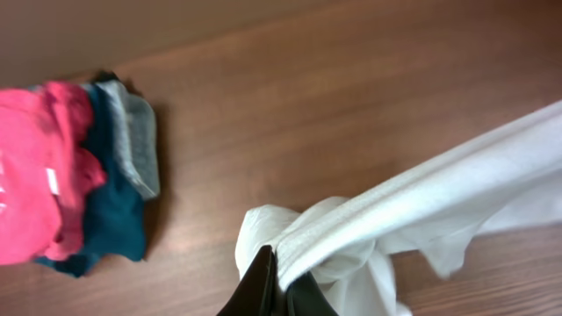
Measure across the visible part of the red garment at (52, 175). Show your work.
True size ≈ 23.3 cm
Edges: (52, 82), (52, 259)
Size in the image = 259 - 82 = 177 px
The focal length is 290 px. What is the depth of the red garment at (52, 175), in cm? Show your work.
Depth = focal length × true size / size in the image = 290 × 23.3 / 177 = 38.2 cm
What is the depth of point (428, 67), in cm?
47.8
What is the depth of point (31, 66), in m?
0.518
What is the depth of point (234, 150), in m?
0.480
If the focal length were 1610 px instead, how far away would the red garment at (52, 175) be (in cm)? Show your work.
Depth = focal length × true size / size in the image = 1610 × 23.3 / 177 = 211.9 cm
